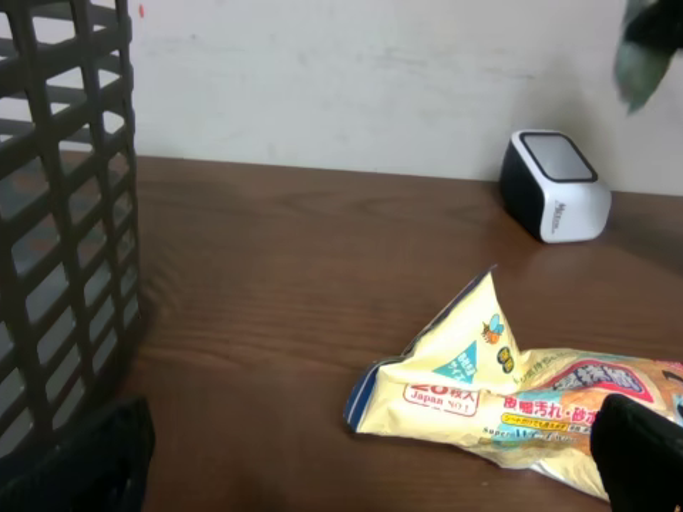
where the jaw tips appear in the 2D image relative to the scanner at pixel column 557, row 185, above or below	below
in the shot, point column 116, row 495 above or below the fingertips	below
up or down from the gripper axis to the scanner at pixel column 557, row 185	down
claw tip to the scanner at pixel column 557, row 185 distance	442 millimeters
